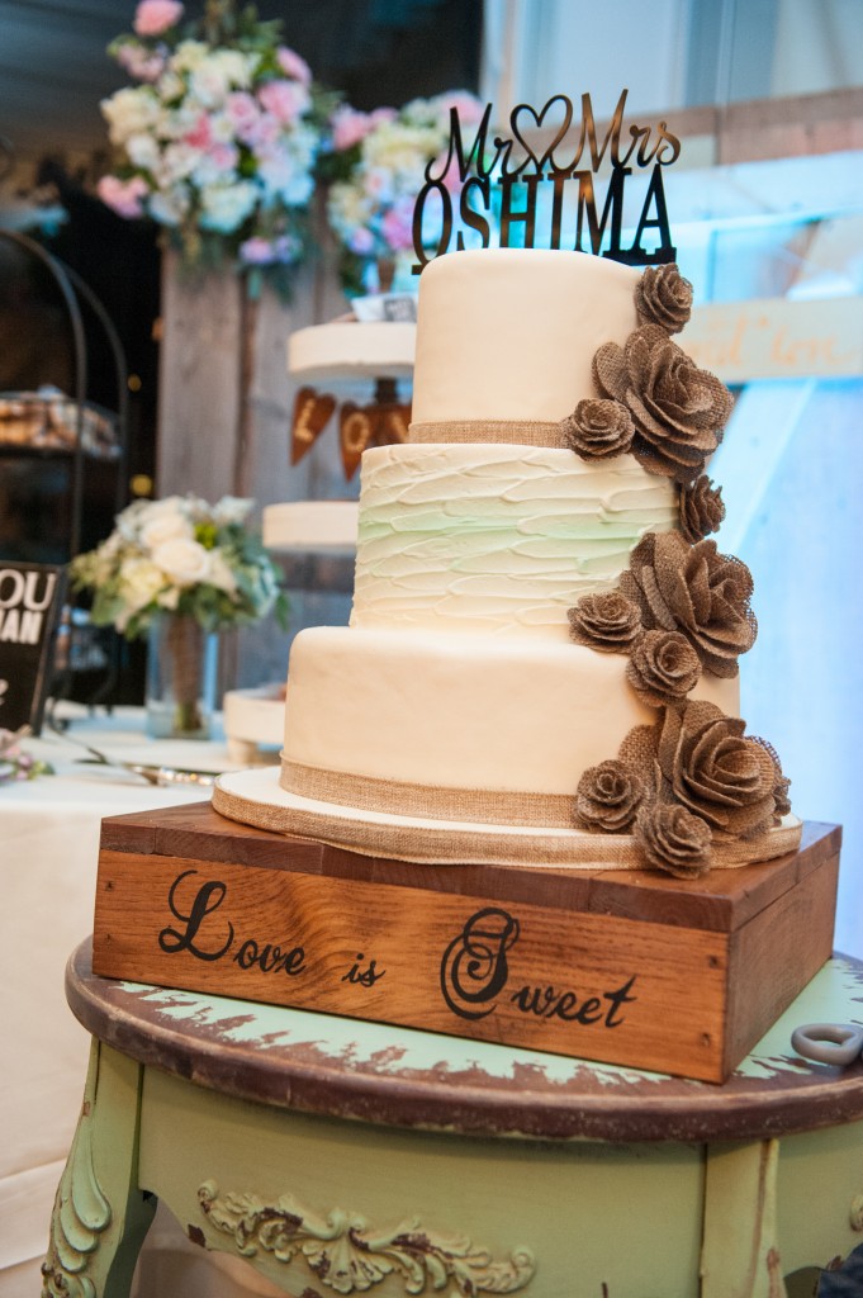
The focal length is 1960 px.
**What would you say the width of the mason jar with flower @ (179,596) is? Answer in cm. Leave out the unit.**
22.2

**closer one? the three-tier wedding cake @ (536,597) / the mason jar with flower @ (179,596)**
three-tier wedding cake

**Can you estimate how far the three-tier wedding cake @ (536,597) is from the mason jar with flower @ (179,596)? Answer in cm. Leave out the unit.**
84.5

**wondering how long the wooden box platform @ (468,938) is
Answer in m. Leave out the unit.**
0.424

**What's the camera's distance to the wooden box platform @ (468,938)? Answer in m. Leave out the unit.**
1.139

